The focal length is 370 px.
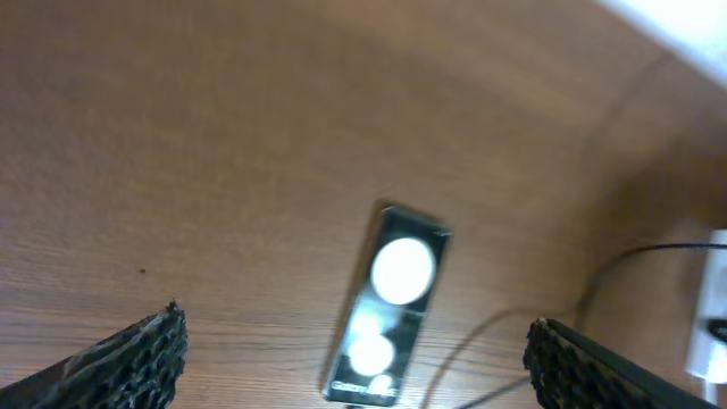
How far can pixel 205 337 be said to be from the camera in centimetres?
26.4

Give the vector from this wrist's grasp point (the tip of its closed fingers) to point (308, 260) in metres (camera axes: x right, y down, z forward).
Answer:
(-0.044, 0.010, 0.196)

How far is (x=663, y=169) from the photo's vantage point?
469mm

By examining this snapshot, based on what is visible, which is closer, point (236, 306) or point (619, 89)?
point (236, 306)

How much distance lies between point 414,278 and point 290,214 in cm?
12.2

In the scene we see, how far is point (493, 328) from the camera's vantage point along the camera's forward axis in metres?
0.371

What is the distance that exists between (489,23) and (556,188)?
0.601 feet

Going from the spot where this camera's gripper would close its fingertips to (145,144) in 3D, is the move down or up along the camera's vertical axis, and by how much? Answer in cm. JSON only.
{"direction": "up", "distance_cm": 7.4}

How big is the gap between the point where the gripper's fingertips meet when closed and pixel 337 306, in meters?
0.215

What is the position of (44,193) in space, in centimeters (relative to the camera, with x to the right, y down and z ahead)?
(-19.7, -0.7, 22.5)

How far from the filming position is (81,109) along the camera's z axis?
23.0cm

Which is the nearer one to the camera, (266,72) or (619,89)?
(266,72)

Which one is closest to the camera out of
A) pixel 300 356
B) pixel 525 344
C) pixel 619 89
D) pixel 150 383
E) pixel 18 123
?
pixel 150 383

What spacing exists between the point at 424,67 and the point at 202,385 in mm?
309

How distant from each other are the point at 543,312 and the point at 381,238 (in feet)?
0.719

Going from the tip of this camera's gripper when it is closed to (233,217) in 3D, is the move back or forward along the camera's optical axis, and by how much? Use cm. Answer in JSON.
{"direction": "forward", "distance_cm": 17.3}

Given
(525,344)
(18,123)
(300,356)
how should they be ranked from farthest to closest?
(525,344)
(300,356)
(18,123)

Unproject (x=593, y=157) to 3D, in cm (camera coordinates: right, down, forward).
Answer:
(26.0, -5.5, 41.6)

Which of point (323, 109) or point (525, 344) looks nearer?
point (323, 109)

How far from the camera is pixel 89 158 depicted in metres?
0.233

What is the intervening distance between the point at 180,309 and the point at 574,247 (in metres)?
0.396

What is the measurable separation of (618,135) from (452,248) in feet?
0.862

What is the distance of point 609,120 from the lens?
42.3 centimetres

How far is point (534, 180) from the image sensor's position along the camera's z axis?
0.382m

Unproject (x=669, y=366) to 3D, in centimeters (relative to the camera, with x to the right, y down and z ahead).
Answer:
(41.5, 21.9, 49.7)

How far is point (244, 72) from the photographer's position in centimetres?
26.6

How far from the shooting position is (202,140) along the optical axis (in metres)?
0.258
